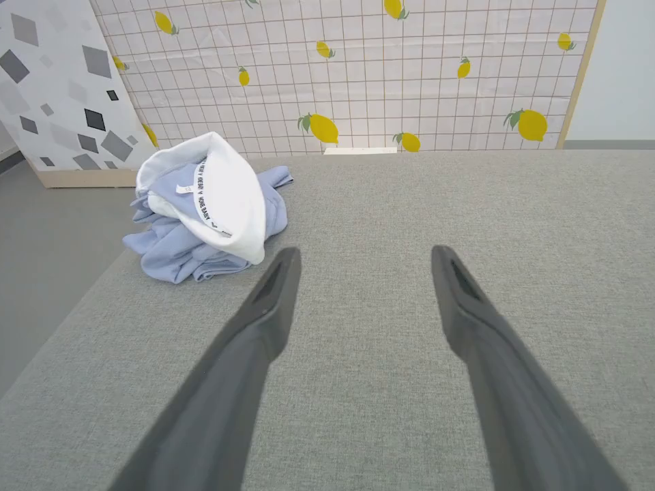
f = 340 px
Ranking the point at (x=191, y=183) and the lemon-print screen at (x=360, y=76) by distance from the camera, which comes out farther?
The lemon-print screen at (x=360, y=76)
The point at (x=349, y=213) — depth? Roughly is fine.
Approximately 36 centimeters
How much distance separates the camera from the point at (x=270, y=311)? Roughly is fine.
Approximately 8 centimeters
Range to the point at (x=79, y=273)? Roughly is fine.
Approximately 94 centimeters
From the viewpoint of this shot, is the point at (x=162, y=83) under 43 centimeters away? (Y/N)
N
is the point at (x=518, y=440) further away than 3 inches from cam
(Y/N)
N
